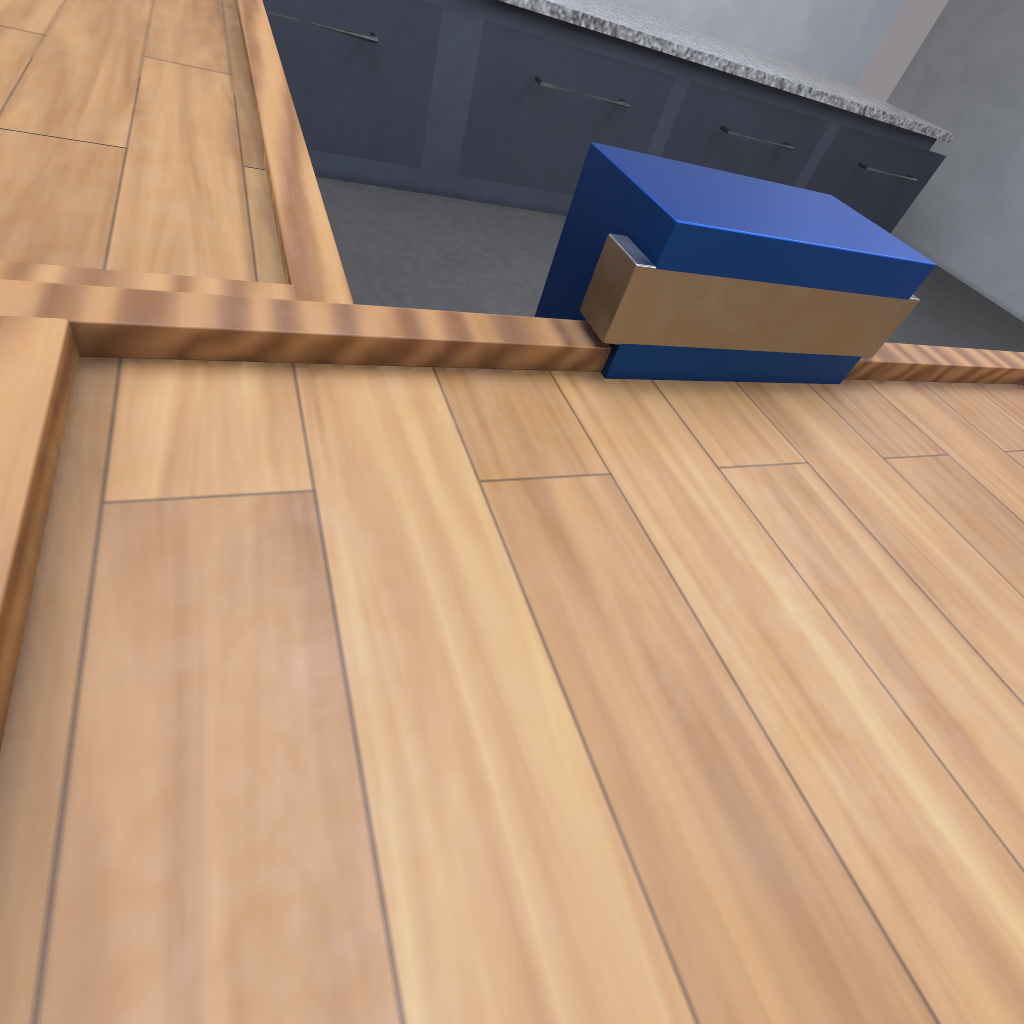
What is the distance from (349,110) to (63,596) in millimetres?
3128

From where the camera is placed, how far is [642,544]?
1.439 feet

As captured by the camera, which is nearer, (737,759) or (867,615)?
(737,759)

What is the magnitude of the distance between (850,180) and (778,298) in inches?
174.01

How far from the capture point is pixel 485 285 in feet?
8.374

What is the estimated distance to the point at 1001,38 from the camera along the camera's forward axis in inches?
181.75

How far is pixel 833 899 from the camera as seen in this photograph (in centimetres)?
29.8

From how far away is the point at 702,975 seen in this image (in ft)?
0.851

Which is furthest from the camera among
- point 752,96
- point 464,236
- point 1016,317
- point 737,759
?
point 1016,317

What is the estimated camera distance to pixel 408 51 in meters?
2.600

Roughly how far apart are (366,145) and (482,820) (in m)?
3.292

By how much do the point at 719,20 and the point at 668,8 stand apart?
1.453 ft

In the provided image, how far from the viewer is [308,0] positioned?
7.760 ft

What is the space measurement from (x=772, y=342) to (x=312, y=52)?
9.345 ft

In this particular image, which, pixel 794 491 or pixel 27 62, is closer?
pixel 794 491

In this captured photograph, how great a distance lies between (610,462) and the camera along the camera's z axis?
0.497 m

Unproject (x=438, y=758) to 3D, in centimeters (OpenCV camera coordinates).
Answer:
(-3.8, 12.6, 29.2)

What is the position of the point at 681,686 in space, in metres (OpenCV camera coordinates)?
(0.107, 0.110, 0.361)

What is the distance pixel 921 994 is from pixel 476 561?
31.9cm

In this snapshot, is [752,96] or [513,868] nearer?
[513,868]

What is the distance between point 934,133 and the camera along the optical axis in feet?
12.406

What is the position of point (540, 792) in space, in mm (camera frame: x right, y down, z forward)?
(15, 145, 295)

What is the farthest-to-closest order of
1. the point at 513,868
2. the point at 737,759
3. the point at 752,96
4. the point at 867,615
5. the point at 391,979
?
the point at 752,96, the point at 867,615, the point at 737,759, the point at 513,868, the point at 391,979
